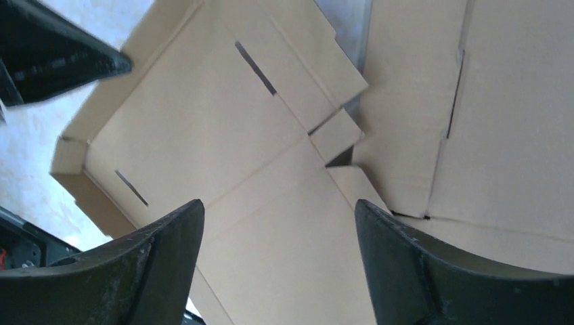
To be level with the thin dark slit @ x=244, y=53, the gripper must still advance 14 cm.
The horizontal offset in the image from the tool tip to the plain brown corrugated paper box @ x=182, y=130 is 9 cm to the left.
With the gripper as reference, the thin dark slit @ x=244, y=53 sits to the left.
Along the tool axis, the plain brown corrugated paper box @ x=182, y=130 sits beyond the tool tip by 12 cm.
